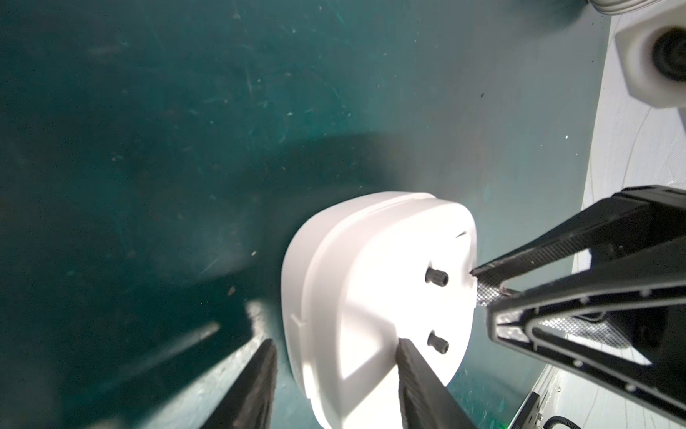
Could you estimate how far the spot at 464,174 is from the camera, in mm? 185
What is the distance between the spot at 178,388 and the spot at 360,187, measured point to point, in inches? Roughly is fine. 4
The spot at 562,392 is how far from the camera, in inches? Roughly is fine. 23
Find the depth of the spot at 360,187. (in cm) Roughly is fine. 12
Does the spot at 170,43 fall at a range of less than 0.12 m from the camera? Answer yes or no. Yes.
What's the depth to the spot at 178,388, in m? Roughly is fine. 0.08
